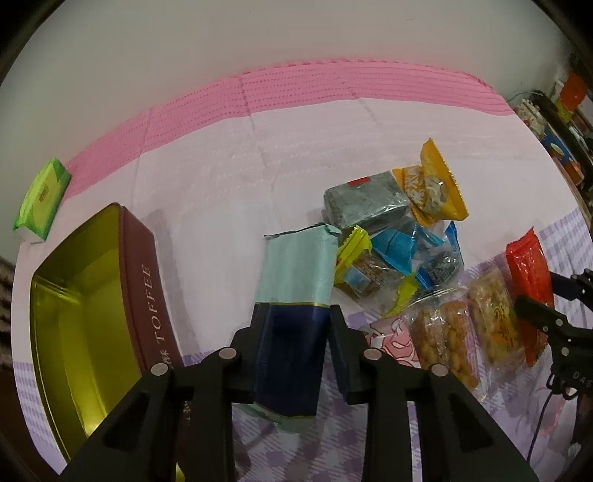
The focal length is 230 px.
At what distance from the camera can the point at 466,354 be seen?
11.1 centimetres

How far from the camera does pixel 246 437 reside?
11.2 centimetres

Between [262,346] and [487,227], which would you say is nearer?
[262,346]

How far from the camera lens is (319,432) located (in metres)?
0.113

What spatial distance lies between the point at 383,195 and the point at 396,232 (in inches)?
1.16

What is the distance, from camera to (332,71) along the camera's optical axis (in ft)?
0.934

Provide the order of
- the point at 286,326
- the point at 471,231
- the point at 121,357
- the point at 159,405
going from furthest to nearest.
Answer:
the point at 471,231 > the point at 121,357 > the point at 286,326 > the point at 159,405

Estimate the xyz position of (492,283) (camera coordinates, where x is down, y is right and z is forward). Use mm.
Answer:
(26, 155, 131)

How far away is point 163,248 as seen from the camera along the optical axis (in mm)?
173

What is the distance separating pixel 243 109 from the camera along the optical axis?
0.247m

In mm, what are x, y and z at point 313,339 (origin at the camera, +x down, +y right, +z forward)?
(42, 7, 104)

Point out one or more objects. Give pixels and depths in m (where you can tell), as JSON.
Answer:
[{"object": "mint-and-navy packet", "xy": [297, 297], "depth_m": 0.113}, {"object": "open toffee tin", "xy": [93, 297]}]

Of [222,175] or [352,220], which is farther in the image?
[222,175]

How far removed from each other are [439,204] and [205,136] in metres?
0.251

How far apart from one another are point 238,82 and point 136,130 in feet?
0.593

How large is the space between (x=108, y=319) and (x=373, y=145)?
0.309m

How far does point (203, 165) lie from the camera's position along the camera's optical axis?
20.8cm

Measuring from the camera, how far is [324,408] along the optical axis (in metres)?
0.121
